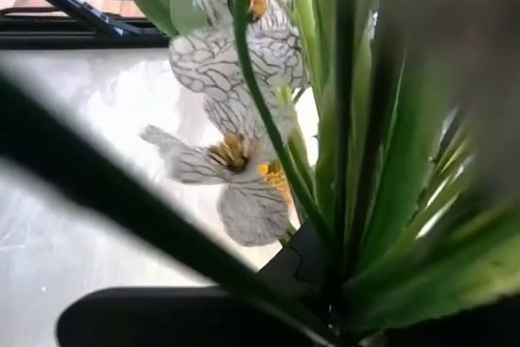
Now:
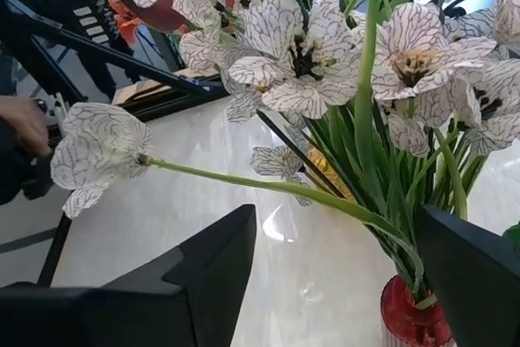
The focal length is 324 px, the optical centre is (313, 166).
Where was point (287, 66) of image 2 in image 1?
moved
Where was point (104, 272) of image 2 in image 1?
out of view
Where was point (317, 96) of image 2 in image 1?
moved
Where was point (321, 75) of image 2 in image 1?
moved
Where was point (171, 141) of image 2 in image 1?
[52, 85]
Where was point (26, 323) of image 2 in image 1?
on the gripper
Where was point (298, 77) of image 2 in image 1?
moved
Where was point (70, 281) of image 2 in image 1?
out of view
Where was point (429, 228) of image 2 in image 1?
on the gripper
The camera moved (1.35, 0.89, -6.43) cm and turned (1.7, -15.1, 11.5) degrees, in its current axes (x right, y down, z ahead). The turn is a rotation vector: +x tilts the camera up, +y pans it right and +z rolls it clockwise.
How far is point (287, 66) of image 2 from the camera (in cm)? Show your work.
In image 1: it moved, so can't triangulate
Estimated depth: about 8.5 cm
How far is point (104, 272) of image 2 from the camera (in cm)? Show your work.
In image 1: out of view, so can't triangulate
Estimated depth: about 41.0 cm
